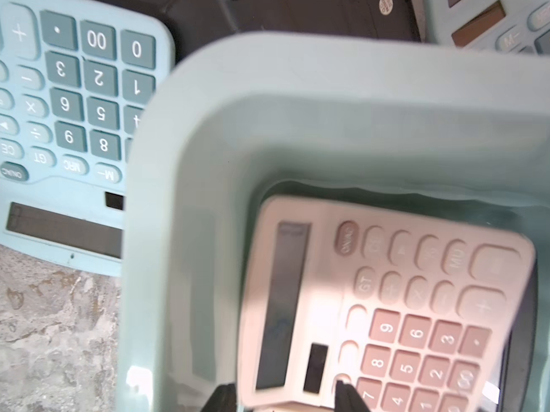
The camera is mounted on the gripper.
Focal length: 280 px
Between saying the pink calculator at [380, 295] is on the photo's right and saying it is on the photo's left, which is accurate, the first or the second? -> the first
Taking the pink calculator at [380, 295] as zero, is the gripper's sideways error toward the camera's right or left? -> left
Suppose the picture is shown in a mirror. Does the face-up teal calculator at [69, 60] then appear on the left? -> no
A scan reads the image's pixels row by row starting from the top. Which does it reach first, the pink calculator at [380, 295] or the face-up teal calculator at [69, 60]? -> the face-up teal calculator
